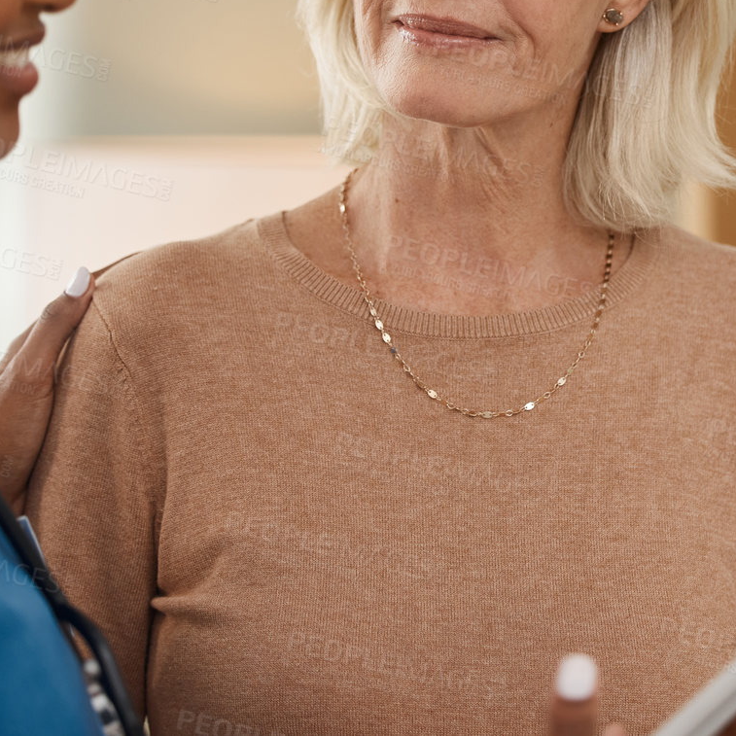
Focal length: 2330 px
**Question:** Before I do anything, I need to know how wide the gold chain necklace is. Use centimetres. A rough figure will do. Digits only.
**Answer:** 12

**Question:** Actual length of the sweater ribbed neckline, please. Use centimetres. A rough figure will do. Digits only.
**Answer:** 19

**Question:** distance camera the gold chain necklace
Use centimetres. A rough figure will do. Digits only.
**Answer:** 116

